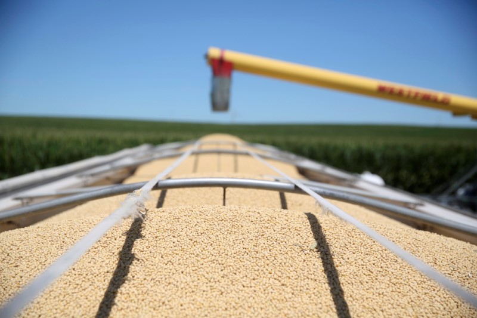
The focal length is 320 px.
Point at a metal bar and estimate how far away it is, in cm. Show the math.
Pixel: (279, 178)
Edge pixels: (16, 196), (419, 202)
Apparent span = sqrt((419 - 16)^2 + (202 - 196)^2) = 403 px
Real span: about 205.0 cm
Depth = focal length * real span / apparent span = 320 * 205.0 / 403 = 162.8 cm
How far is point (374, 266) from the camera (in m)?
1.079
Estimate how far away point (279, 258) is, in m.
1.075
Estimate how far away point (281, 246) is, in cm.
111.0
